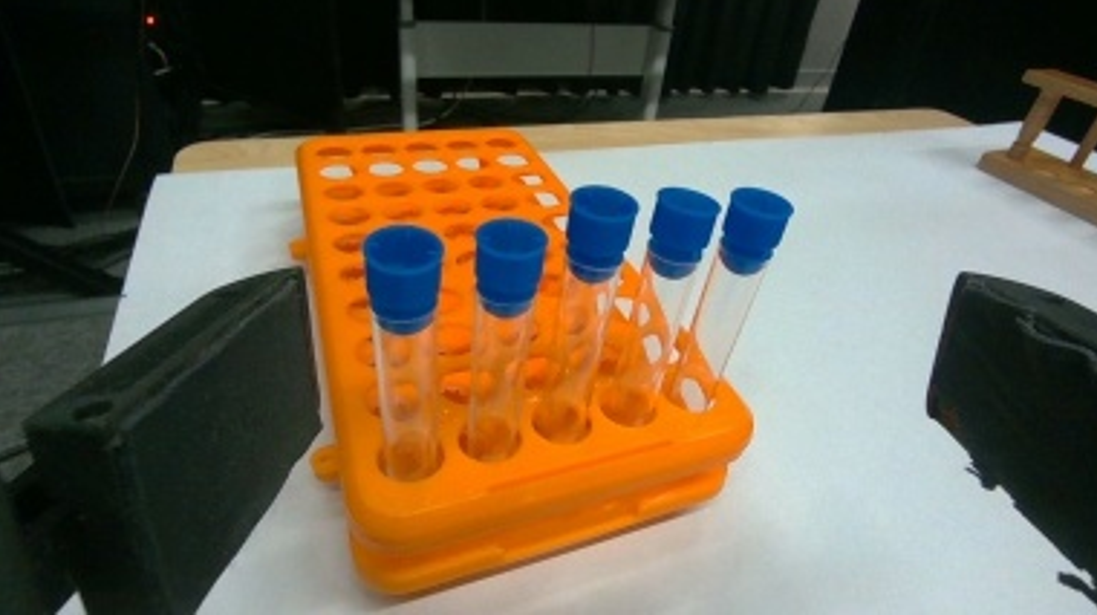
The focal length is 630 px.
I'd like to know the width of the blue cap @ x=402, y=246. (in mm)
Roughly 14 millimetres
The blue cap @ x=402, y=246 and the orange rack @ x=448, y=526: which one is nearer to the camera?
The blue cap
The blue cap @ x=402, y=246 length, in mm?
Roughly 23 millimetres
